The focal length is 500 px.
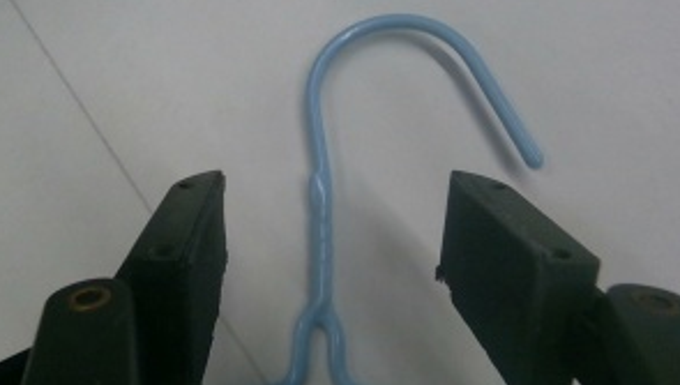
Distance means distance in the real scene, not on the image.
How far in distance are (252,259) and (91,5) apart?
0.309 ft

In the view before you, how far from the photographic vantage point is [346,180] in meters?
0.137

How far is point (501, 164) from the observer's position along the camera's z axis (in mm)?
139

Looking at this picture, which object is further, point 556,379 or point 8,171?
point 8,171

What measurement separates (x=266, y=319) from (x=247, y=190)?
0.034 meters

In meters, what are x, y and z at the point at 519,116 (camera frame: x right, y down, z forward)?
(0.049, -0.021, 0.143)

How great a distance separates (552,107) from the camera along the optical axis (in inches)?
5.66

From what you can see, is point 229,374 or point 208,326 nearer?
point 208,326

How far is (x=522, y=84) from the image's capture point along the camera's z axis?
14.5 centimetres

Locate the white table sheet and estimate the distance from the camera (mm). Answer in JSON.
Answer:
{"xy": [35, 28], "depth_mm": 145}

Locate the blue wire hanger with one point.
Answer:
(321, 213)

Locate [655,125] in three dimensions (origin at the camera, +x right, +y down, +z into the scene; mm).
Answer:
(85, -18, 143)

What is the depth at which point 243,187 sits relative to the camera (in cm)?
13.5

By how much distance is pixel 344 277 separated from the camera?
130 millimetres

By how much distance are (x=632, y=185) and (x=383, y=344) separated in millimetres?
78

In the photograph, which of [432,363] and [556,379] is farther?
[432,363]

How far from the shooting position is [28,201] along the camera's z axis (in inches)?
5.19

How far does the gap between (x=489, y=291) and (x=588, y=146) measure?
0.249 ft

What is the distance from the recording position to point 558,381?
0.248 ft
